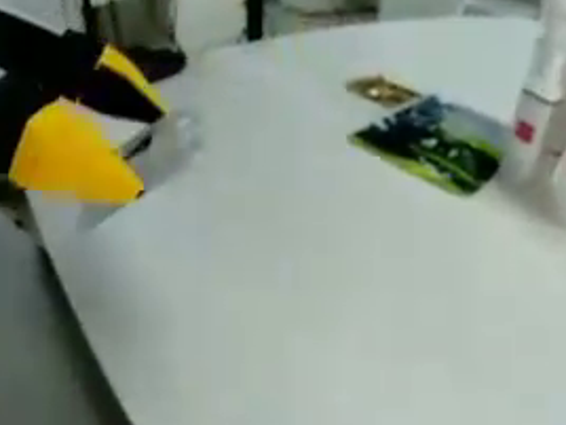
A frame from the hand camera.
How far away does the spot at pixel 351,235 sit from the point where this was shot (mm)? 273 mm
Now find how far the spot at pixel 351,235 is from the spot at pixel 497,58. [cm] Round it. 51 cm
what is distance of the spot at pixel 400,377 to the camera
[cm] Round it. 19 cm
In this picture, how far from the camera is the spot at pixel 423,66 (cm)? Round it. 53 cm
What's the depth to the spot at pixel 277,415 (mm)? 180 mm
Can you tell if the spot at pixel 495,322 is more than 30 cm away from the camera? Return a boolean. false
